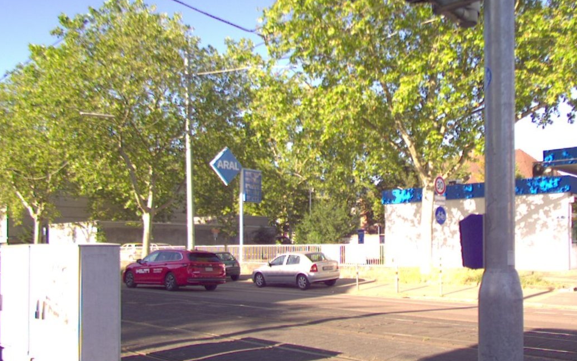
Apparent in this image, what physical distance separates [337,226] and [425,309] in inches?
734

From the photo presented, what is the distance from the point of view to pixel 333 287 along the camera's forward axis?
860 inches

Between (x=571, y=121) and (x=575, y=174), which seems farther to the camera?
(x=575, y=174)

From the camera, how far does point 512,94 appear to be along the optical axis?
186 cm

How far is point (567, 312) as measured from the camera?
1224 centimetres

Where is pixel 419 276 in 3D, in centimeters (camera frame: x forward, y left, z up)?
(2063, -505, -358)

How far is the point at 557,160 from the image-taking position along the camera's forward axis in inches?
862

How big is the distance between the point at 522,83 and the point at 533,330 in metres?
7.83

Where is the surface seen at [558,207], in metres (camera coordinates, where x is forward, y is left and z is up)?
(21.85, -11.20, -1.06)

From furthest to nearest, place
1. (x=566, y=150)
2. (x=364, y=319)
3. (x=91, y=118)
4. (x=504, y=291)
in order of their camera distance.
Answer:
(x=91, y=118), (x=566, y=150), (x=504, y=291), (x=364, y=319)

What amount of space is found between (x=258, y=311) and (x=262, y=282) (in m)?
11.1

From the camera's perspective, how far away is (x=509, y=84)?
1.88 m

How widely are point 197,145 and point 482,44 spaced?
37.2 m

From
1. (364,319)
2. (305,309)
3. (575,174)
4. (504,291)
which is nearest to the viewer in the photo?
(364,319)

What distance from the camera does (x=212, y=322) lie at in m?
10.1

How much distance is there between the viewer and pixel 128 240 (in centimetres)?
4878

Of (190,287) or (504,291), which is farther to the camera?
(190,287)

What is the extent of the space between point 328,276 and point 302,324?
37.9 ft

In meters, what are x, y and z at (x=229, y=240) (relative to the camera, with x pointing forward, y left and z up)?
(55.63, 5.72, -5.85)

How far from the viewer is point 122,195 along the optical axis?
3788cm

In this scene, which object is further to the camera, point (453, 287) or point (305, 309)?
point (453, 287)

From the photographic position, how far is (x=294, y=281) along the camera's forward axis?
21.3 meters

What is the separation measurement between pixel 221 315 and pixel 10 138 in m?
39.1
